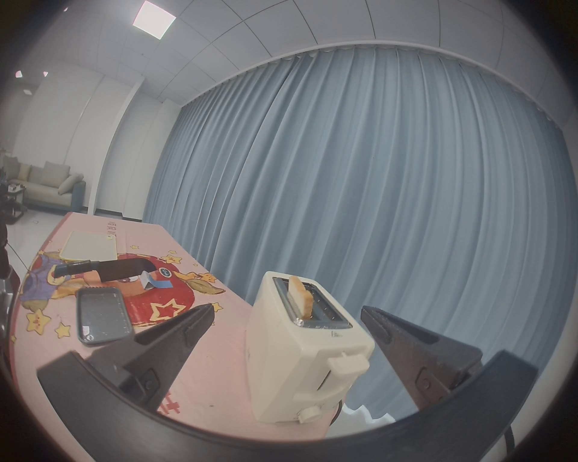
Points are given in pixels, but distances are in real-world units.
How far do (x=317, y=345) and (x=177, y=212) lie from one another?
2197 mm

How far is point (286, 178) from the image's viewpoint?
0.976m

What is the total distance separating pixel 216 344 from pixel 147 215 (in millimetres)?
3595

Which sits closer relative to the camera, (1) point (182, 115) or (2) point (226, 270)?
(2) point (226, 270)

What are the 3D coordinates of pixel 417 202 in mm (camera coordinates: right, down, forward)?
(632, -140, 631)

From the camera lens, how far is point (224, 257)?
3.878ft

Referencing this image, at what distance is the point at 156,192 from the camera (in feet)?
7.632

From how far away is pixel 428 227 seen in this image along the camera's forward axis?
0.594m

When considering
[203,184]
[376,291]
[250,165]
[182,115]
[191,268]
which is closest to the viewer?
[191,268]

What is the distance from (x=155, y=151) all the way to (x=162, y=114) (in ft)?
2.889

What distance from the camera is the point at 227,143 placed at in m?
1.368

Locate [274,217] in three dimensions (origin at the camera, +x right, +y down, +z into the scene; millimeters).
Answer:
(-88, -80, 983)

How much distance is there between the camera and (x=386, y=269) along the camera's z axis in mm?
680

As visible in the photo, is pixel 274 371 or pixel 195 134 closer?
pixel 274 371

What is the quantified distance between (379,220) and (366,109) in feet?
2.352

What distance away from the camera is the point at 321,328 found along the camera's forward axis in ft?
0.554

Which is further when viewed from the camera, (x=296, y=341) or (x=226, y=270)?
(x=226, y=270)

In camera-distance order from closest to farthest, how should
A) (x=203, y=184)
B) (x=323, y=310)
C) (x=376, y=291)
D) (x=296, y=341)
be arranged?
(x=296, y=341) < (x=323, y=310) < (x=376, y=291) < (x=203, y=184)

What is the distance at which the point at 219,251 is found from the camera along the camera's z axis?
3.863 ft

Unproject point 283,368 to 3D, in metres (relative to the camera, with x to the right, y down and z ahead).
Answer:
(-0.006, 0.144, 0.131)

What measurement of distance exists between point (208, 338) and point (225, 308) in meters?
0.118

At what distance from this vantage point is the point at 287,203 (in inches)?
38.39

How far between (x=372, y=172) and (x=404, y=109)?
50.3 centimetres
